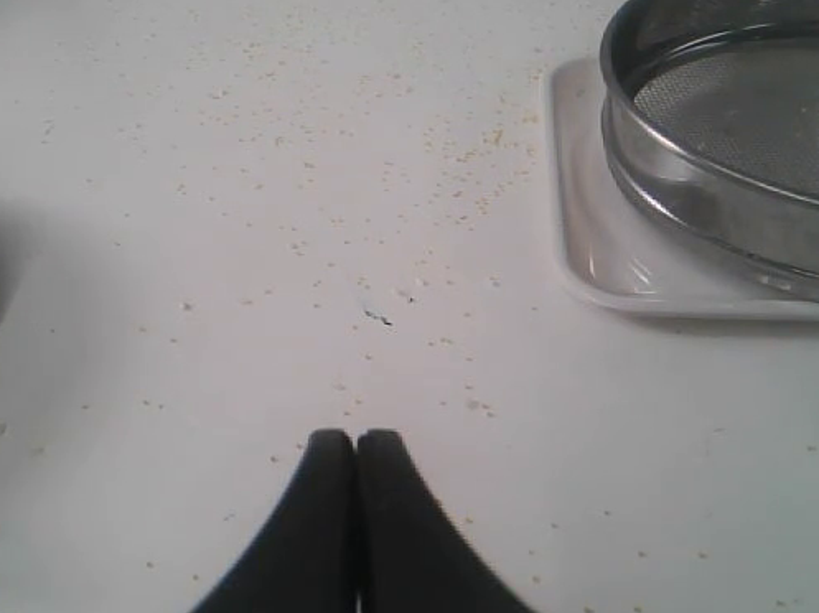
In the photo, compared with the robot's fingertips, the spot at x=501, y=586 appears lower.
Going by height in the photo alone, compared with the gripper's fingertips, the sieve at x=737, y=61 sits higher.
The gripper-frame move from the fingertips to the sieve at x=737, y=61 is 196mm right, 27mm up and 321mm forward.
